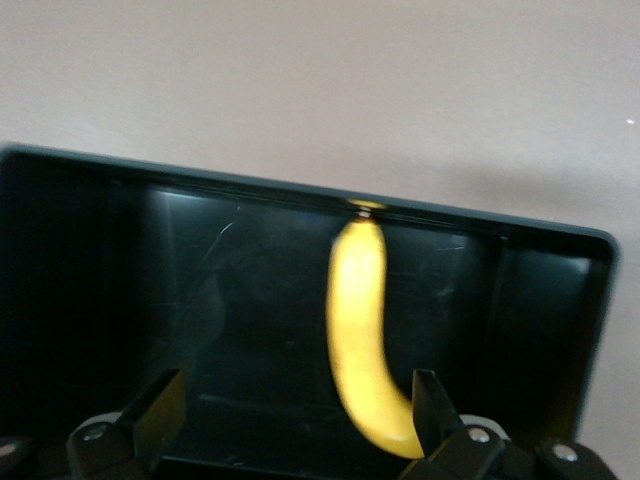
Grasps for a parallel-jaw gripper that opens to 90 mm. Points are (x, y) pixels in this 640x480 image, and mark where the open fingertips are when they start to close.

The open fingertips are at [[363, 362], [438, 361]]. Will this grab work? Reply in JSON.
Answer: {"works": false, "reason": "finger_hits_object"}

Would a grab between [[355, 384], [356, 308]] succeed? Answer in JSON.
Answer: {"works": false, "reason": "too_narrow"}

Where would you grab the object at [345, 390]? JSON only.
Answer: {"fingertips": [[315, 340], [391, 326]]}

